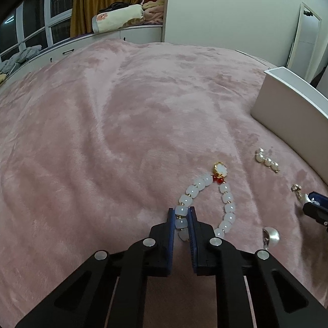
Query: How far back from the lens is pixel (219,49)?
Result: roughly 0.514 metres
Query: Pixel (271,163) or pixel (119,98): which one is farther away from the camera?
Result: pixel (119,98)
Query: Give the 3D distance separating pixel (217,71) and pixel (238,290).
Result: roughly 0.434 metres
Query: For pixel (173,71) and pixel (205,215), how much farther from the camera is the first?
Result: roughly 0.160 metres
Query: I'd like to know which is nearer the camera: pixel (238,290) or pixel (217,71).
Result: pixel (238,290)
